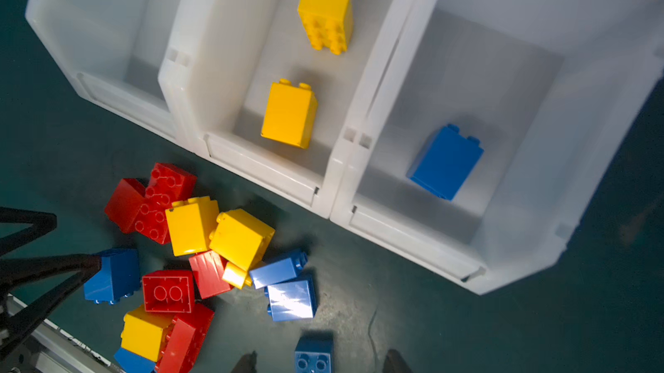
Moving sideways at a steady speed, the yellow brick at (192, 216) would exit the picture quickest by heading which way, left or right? Left
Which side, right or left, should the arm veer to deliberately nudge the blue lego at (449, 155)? Right
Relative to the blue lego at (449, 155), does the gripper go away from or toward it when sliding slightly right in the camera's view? Toward
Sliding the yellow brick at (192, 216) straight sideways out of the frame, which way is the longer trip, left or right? Right
